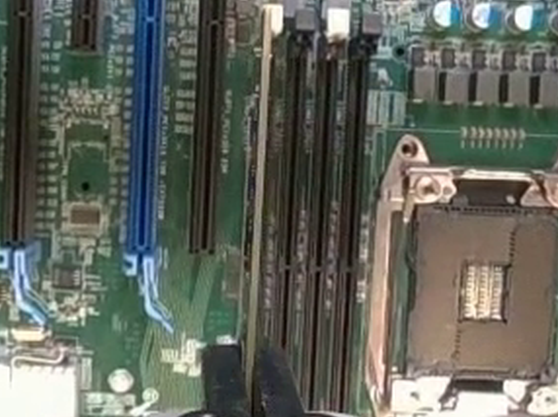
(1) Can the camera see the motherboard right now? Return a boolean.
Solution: true
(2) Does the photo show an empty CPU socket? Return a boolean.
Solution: true
